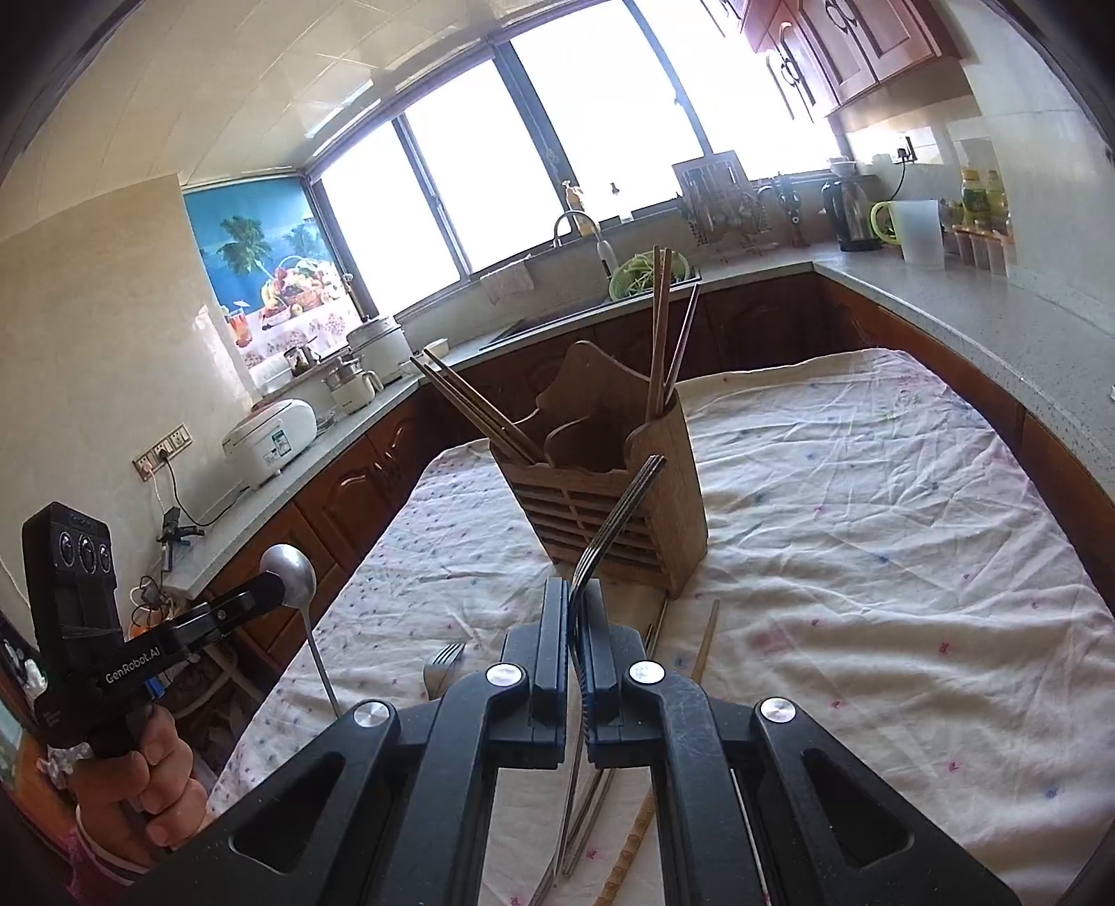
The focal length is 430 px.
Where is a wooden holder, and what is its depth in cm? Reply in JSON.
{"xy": [594, 438], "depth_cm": 32.7}
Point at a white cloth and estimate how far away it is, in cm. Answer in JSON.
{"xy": [892, 573], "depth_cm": 23.6}
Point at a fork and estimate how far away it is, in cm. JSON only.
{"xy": [435, 674], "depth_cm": 31.6}
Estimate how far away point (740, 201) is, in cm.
122.0
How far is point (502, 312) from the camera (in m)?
1.883
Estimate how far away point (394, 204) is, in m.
1.856
